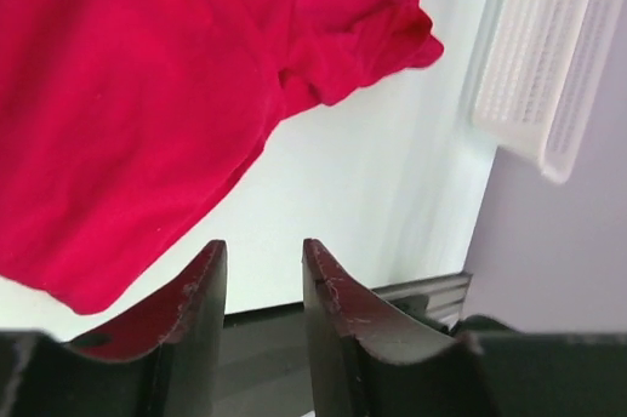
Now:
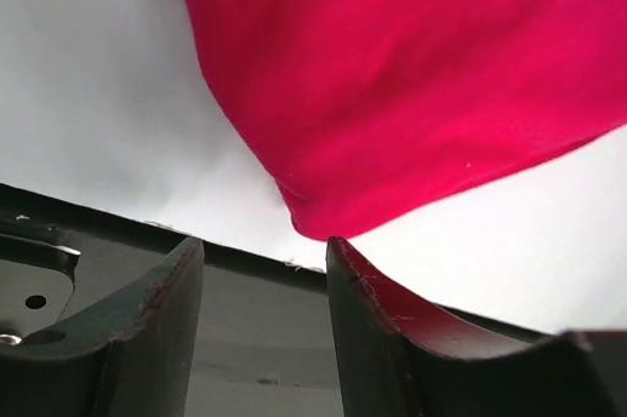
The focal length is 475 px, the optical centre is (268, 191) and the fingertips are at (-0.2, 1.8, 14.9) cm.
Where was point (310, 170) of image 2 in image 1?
[56, 275]
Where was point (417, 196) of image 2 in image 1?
[140, 259]
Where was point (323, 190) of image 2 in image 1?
[74, 283]
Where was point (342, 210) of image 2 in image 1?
[93, 288]
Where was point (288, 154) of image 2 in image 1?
[33, 273]
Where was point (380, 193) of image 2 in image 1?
[113, 267]
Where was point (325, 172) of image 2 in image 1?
[68, 272]
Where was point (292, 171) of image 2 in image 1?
[44, 280]
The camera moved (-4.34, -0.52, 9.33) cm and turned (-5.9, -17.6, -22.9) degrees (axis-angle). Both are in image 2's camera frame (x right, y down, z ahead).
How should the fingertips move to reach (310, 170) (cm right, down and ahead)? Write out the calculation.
In image 1: (56, 275)
Lens distortion: small
With the camera's turn undone = (56, 275) rotated by (5.9, 17.6, 22.9) degrees = (207, 168)
Shift in x = 207 - 310 = -103 px
Pixels from centre = 207 - 268 = -61 px
Depth = (focal length × move right - pixels from centre × move ahead) / shift = (475 × (-4.34) - (-61) × 9.33) / (-103) = (-2061.5 - (-569.13)) / (-103) = -1492.37 / (-103) = 14.5 cm
Right of the camera = (x - centre x) × depth / focal length = (310 - 268) × 14.5 / 475 = 1.3 cm
Down from the camera = (y - centre y) × depth / focal length = (170 - 191) × 14.5 / 475 = -0.6 cm
From the fingertips = (right, down, depth) - fingertips = (1.3, -0.6, 14.5) - (-0.2, 1.8, 14.9) = (1.5, -2.4, -0.4) cm
If I closed now, would that point be between the fingertips? no
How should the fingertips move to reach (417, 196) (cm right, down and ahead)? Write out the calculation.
In image 1: (140, 259)
Lens distortion: small
With the camera's turn undone = (140, 259) rotated by (5.9, 17.6, 22.9) degrees = (280, 184)
Shift in x = 280 - 417 = -137 px
Pixels from centre = 280 - 268 = 12 px
Depth = (focal length × move right - pixels from centre × move ahead) / shift = (475 × (-4.34) - 12 × 9.33) / (-137) = (-2061.5 - 111.96) / (-137) = -2173.46 / (-137) = 15.9 cm
Right of the camera = (x - centre x) × depth / focal length = (417 - 268) × 15.9 / 475 = 5.0 cm
Down from the camera = (y - centre y) × depth / focal length = (196 - 191) × 15.9 / 475 = 0.2 cm
From the fingertips = (right, down, depth) - fingertips = (5.0, 0.2, 15.9) - (-0.2, 1.8, 14.9) = (5.2, -1.6, 1.0) cm
If I closed now, would that point be between the fingertips? no
